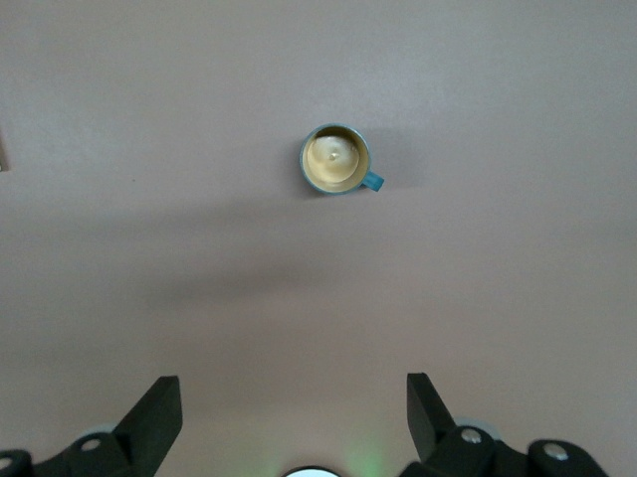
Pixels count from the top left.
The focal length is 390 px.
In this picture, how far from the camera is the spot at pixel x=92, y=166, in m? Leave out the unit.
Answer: 0.55
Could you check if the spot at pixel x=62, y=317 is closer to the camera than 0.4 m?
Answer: Nope
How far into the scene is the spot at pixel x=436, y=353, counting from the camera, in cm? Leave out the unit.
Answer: 61
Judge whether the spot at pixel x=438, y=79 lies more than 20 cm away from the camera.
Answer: Yep
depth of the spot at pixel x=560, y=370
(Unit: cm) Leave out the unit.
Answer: 62
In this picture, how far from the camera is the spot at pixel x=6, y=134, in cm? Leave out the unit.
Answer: 54
